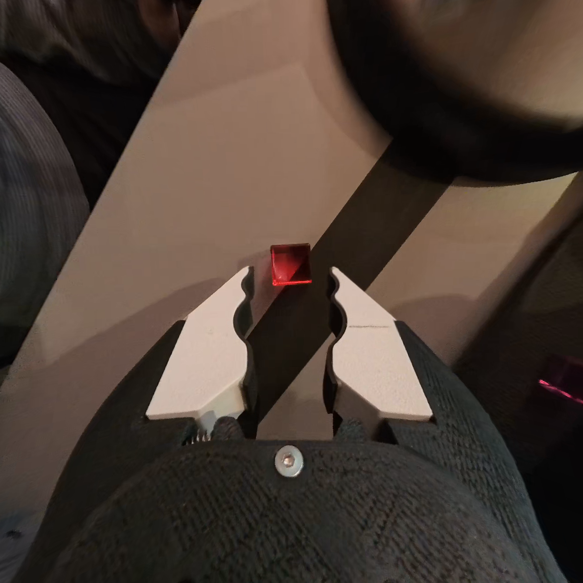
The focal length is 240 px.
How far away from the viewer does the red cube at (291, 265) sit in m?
0.155 metres

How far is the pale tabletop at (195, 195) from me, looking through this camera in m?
0.169 metres

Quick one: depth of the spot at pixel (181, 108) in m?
0.160 metres

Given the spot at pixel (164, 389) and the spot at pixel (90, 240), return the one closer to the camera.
the spot at pixel (164, 389)

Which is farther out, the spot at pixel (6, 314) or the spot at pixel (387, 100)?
the spot at pixel (6, 314)

